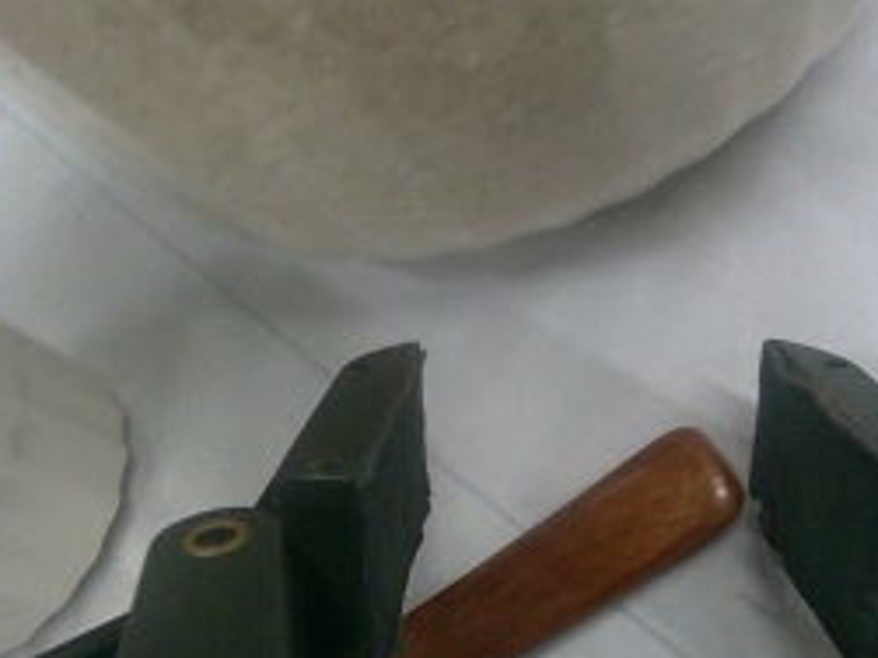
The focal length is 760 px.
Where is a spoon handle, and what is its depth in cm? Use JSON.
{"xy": [536, 586], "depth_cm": 10.9}
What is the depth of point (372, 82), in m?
0.085
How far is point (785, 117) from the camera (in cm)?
13.7
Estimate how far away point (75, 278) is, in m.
0.179
